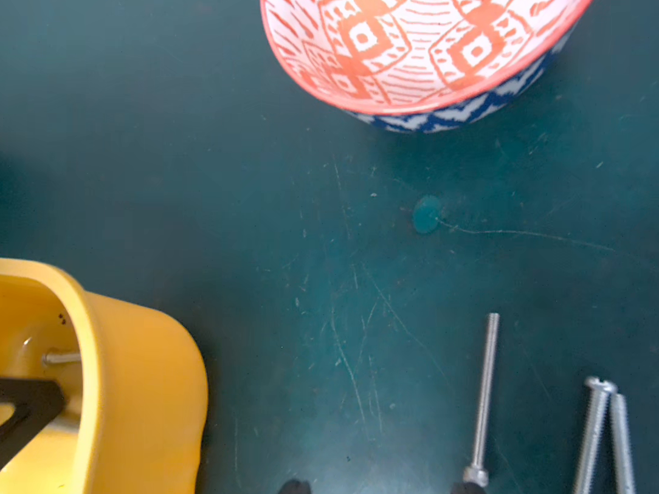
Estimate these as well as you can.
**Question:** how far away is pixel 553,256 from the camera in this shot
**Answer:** 0.14 m

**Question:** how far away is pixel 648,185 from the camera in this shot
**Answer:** 0.14 m

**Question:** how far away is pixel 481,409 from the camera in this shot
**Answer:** 0.14 m

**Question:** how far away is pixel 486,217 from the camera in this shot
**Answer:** 0.16 m

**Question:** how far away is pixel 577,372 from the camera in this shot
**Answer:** 0.13 m

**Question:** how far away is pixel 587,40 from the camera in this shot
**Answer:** 0.16 m

